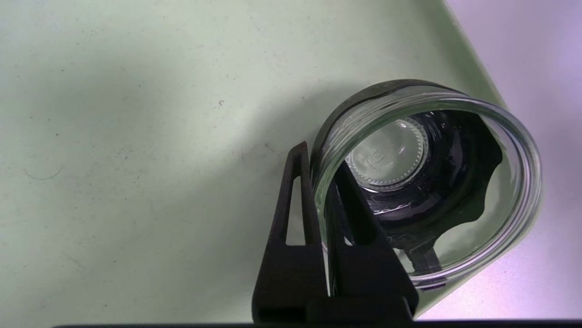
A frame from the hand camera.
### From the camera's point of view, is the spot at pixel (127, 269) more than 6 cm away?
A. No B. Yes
B. Yes

